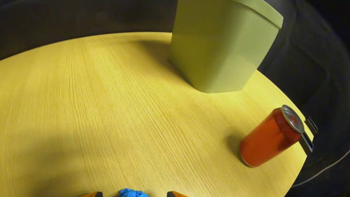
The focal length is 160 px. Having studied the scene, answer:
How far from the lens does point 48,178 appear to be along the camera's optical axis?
10.6 cm

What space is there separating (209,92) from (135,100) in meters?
0.164

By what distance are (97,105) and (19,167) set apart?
0.532 feet

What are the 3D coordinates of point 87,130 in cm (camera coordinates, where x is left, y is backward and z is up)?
(11.7, -17.7, -4.6)

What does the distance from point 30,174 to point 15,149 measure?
54 millimetres

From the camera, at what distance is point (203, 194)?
15.7 cm

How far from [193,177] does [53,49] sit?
0.503m

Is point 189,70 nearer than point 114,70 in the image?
No

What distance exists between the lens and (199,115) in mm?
265

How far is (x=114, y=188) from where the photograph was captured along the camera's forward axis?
13.0 centimetres

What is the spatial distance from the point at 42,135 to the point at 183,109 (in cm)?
22.9

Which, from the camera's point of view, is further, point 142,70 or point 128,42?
point 128,42

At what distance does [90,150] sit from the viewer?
15.6 cm

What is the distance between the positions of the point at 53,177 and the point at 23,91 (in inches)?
8.51

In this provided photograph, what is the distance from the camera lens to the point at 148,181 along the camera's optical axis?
0.150m

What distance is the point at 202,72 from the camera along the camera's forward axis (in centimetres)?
31.2

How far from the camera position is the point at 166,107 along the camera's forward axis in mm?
257

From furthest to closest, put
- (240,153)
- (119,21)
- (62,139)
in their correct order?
(119,21) > (240,153) > (62,139)

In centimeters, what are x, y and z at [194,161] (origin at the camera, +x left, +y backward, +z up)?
(-3.1, -19.1, -9.5)

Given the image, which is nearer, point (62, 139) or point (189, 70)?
point (62, 139)

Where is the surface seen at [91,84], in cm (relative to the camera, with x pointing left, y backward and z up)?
(15.1, -25.1, 3.4)

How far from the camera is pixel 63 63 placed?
29.0 cm

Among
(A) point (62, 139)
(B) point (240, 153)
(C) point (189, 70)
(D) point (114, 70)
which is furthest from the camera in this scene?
(C) point (189, 70)
